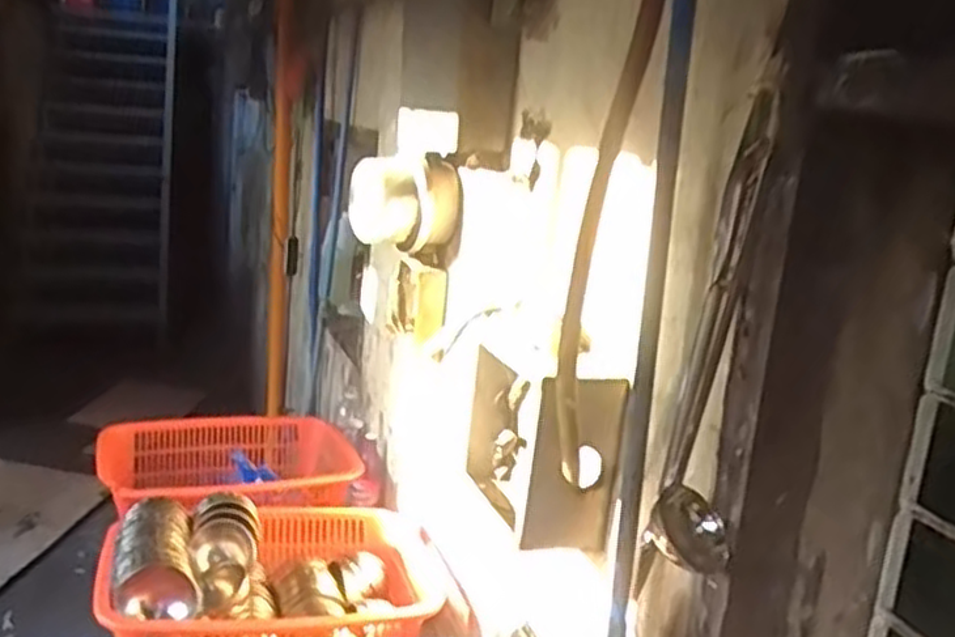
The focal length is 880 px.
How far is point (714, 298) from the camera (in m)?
0.73
